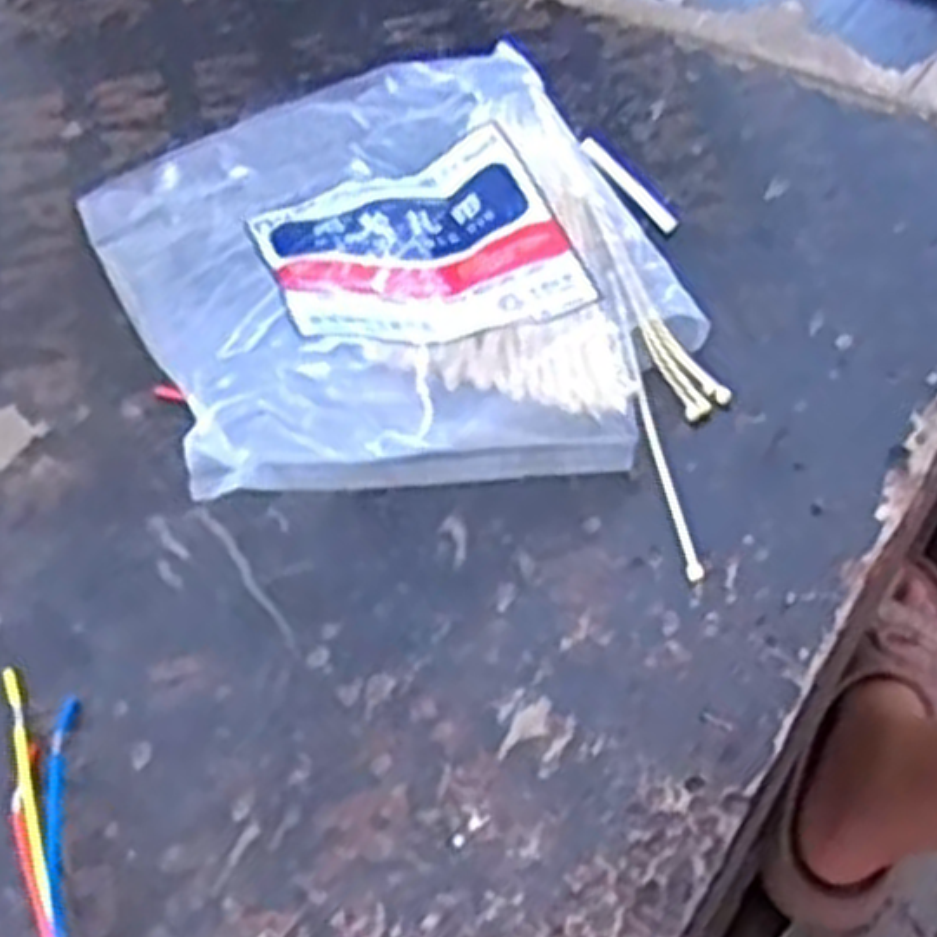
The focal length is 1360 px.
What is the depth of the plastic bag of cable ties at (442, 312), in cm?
52.8
